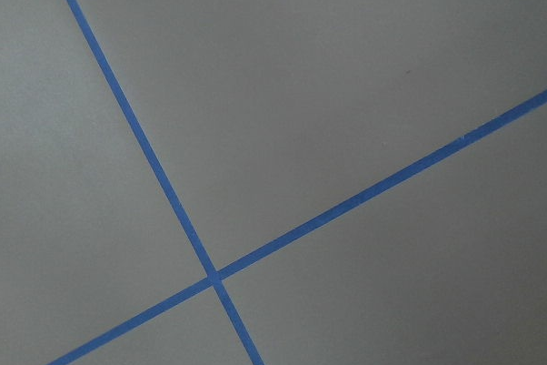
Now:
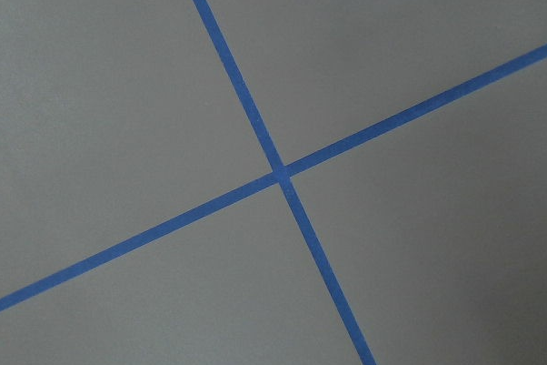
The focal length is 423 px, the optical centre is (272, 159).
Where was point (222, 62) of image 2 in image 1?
[162, 188]
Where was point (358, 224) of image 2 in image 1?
[280, 319]
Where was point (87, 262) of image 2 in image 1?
[70, 355]
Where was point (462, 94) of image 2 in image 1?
[358, 203]
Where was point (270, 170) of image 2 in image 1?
[205, 275]
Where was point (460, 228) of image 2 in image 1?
[368, 321]
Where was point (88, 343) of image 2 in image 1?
out of view
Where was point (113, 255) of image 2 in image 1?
[89, 349]
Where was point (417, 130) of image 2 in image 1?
[323, 236]
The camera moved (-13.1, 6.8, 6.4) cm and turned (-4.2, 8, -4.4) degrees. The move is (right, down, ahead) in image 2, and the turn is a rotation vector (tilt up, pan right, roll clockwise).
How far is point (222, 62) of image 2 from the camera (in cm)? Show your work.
Match in image 1: (162, 188)
Lens distortion: small
Without the rotation = (162, 188) rotated by (4.2, -8, 4.4) degrees = (96, 146)
Shift in x = 96 − 222 = -126 px
Pixels from centre = 96 − 272 = -176 px
Depth = (focal length × move right − pixels from centre × move ahead) ÷ shift = (423 × (-13.1) − (-176) × 6.4) ÷ (-126) = (-5541.3 − (-1126.4)) ÷ (-126) = -4414.9 ÷ (-126) = 35.0 cm
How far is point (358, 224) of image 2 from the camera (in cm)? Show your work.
Match in image 1: (280, 319)
Lens distortion: small
Without the rotation = (280, 319) rotated by (4.2, -8, 4.4) degrees = (210, 284)
Shift in x = 210 − 358 = -148 px
Pixels from centre = 210 − 272 = -62 px
Depth = (focal length × move right − pixels from centre × move ahead) ÷ shift = (423 × (-13.1) − (-62) × 6.4) ÷ (-148) = (-5541.3 − (-396.8)) ÷ (-148) = -5144.5 ÷ (-148) = 34.8 cm
